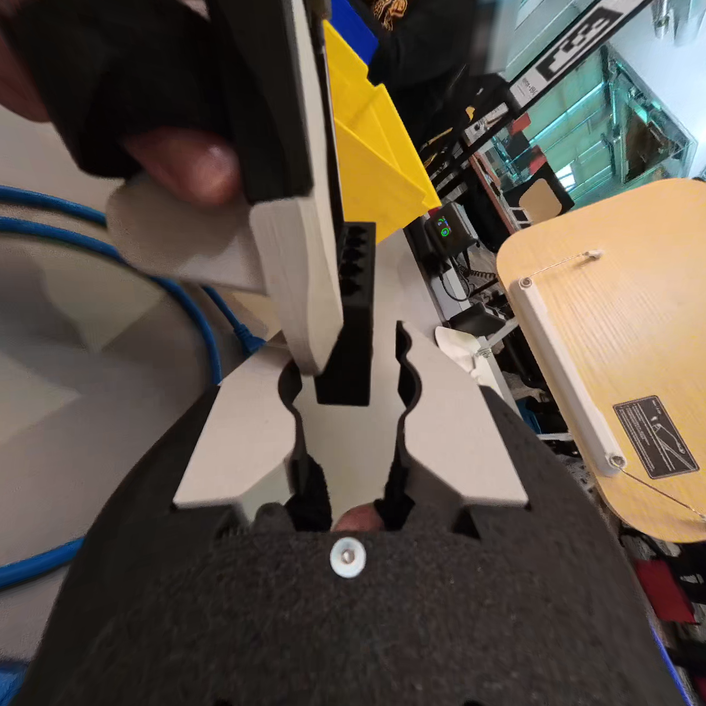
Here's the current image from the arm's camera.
Of point (527, 377) and point (443, 159), which is a longer way from the camera?
Point (527, 377)
Of point (355, 355) and point (535, 278), which is a longer way from the camera?
Point (535, 278)
Of point (359, 520) and point (619, 375), which is a longer way from the camera?
Point (619, 375)
How far back from the lens is point (297, 266)?
~7 cm
What is the distance between point (355, 355) and point (527, 377), measured point to point?
~181 cm
From point (619, 375), how far is point (535, 278)?
~13 cm
